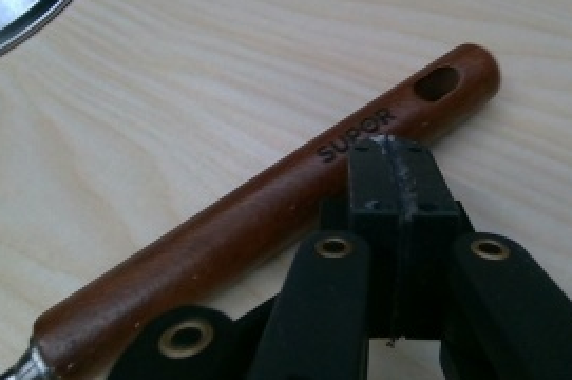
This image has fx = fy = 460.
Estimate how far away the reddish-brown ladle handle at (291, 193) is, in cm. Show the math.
Real size ≈ 12.3 cm
Edge pixels: (45, 360), (493, 58)
Size in the image = √((493 − 45)² + (360 − 58)²) = 540 px
Distance from the camera = focal length × real size ÷ size in the image = 460 × 12.3 ÷ 540 = 10.5 cm
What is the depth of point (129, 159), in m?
0.132
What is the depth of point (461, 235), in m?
0.073
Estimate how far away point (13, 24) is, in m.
0.167
